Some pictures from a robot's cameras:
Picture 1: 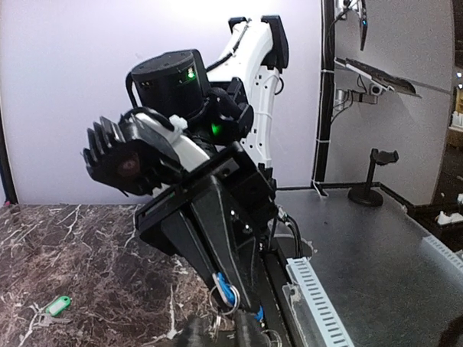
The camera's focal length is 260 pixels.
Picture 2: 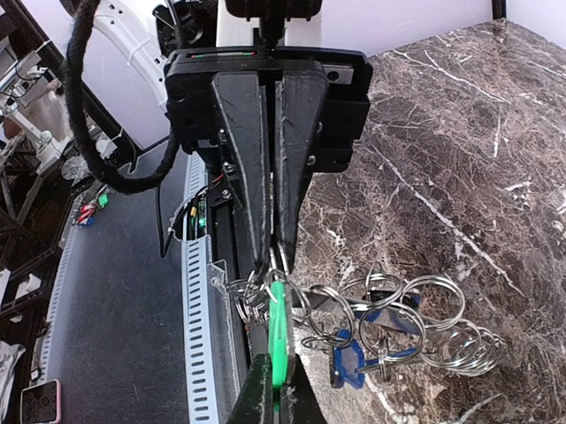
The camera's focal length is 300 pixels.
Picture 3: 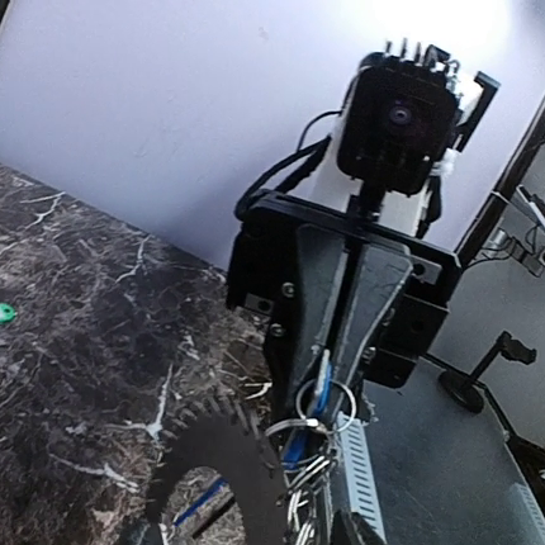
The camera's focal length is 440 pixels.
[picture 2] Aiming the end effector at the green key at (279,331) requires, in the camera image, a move up.
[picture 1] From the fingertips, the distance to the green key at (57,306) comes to 370 mm.
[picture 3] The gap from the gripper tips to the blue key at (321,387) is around 50 mm.
